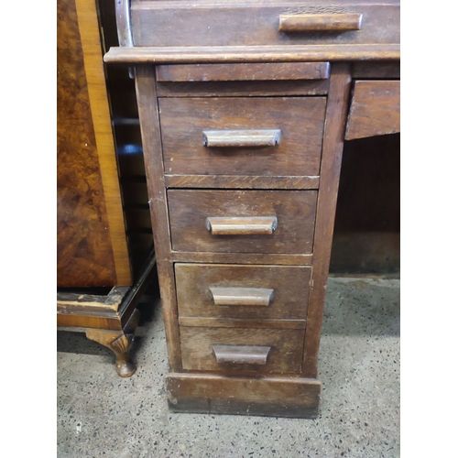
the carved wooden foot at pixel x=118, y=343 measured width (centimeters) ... 11.9
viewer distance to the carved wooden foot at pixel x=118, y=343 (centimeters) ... 125.0
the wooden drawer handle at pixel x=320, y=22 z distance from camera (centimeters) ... 82.4
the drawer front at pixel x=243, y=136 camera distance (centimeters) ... 89.1
